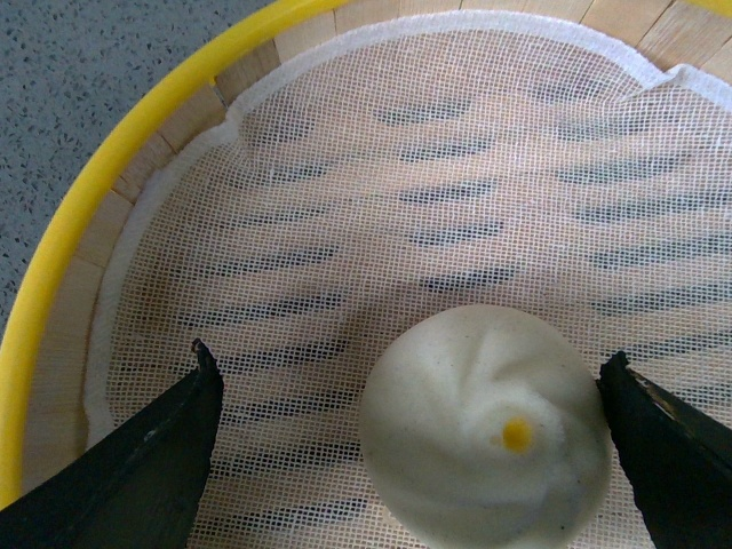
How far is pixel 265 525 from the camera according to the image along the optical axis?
113mm

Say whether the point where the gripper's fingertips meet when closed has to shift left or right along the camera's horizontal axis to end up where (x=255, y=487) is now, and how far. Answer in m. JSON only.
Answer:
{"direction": "left", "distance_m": 0.037}

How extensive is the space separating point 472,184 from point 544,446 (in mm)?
77

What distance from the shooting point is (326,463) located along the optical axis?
0.12 metres

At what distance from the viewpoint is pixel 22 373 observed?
8.9cm

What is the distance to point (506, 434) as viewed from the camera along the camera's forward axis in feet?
0.28

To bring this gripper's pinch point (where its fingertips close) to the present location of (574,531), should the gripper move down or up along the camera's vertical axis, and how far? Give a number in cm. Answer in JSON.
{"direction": "down", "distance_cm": 2.6}

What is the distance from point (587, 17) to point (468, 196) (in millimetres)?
55

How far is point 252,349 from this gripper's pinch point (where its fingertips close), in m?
0.04

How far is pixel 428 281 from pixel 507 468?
5.7 centimetres

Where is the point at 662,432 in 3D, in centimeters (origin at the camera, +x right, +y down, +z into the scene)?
(5.2, 2.7, 7.9)

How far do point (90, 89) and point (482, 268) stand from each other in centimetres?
16.6

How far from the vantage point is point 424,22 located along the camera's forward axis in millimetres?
122

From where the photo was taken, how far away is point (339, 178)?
0.13m

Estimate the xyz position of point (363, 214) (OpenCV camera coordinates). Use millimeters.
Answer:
(-1, -19, 132)

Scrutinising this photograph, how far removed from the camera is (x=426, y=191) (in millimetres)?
133

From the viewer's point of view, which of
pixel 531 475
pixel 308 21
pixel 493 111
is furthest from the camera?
pixel 493 111

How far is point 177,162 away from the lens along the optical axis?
11.5cm

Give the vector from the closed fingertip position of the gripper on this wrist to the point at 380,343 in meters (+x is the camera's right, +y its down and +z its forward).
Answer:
(-0.005, -0.004, 0.023)

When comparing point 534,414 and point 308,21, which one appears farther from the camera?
point 308,21

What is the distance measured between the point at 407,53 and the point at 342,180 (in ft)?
0.13

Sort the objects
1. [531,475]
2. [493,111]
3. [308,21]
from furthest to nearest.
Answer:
[493,111], [308,21], [531,475]

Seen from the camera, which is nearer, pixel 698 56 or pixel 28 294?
pixel 28 294

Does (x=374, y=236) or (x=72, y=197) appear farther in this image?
(x=374, y=236)

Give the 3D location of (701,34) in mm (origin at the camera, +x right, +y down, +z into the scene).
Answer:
(84, -62, 114)

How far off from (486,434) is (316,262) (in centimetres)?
6.6

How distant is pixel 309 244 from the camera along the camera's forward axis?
0.13m
